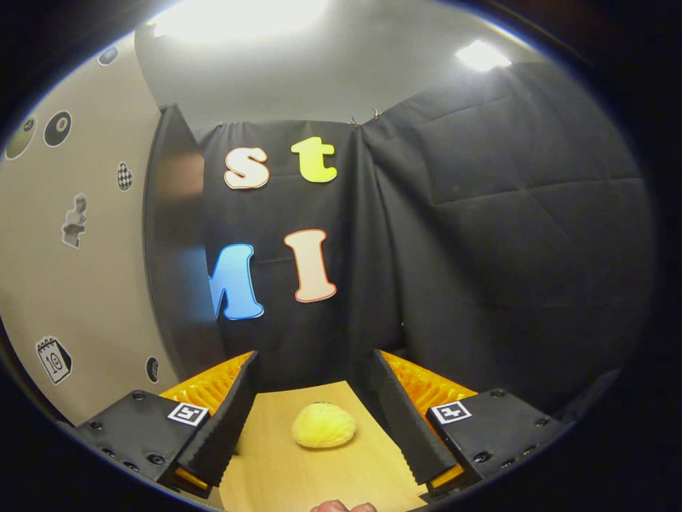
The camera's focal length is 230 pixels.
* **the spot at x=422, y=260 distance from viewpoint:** 770 millimeters
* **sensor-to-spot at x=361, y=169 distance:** 985 millimeters
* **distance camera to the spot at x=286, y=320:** 845 millimeters
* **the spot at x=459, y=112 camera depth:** 580 millimeters
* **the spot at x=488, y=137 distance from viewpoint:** 520 millimeters
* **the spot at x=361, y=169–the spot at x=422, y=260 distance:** 547 millimeters
